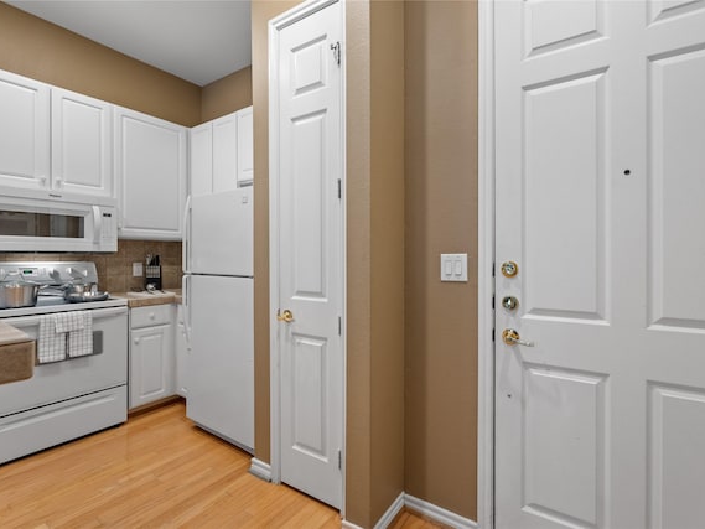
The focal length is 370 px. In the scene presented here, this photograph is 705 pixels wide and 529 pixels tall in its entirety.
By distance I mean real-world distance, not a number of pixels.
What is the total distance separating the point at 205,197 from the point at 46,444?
174 cm

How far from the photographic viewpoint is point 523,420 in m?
1.41

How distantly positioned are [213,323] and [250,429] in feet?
2.17

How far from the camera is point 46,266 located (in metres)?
2.70

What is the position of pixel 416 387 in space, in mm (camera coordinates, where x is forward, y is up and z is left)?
(1685, -558, -296)

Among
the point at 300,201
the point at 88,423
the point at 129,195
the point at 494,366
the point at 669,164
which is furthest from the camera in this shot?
the point at 129,195

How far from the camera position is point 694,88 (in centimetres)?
112

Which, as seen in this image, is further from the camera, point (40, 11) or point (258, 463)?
point (40, 11)

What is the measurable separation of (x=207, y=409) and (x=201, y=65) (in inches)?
110

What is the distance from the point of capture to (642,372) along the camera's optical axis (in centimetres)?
120

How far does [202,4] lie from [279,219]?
5.64 ft

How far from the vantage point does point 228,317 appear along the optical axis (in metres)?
2.22

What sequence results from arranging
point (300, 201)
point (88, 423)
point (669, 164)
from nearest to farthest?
point (669, 164)
point (300, 201)
point (88, 423)

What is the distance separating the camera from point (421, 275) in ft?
5.46

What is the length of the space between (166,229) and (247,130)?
111 cm

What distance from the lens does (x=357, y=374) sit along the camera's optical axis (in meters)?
1.54

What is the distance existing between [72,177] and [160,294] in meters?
1.00

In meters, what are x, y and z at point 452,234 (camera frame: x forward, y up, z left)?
(1.57, 0.13, -0.43)

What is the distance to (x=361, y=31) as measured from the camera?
149 cm

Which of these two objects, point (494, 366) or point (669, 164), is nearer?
point (669, 164)

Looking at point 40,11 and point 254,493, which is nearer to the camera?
point 254,493

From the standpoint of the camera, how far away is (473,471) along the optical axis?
1525mm

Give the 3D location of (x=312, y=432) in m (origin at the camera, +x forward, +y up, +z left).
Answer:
(1.75, -0.79, 0.18)
